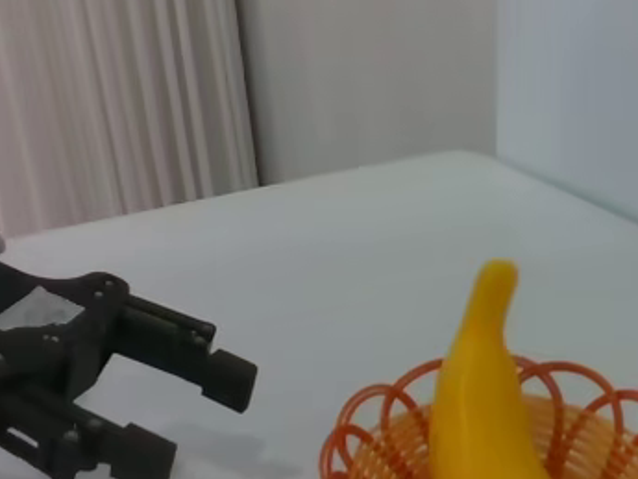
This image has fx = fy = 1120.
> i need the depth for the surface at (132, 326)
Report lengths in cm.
Approximately 40.6 centimetres
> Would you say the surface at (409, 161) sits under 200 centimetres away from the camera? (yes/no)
Yes
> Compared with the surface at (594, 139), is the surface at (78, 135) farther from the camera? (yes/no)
Yes
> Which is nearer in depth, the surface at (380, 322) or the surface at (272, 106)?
The surface at (380, 322)
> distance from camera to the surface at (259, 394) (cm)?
Approximately 50.2 centimetres
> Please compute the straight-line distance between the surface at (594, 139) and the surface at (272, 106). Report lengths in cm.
Approximately 105.3 centimetres
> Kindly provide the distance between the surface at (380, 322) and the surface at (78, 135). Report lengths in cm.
Approximately 112.2 centimetres
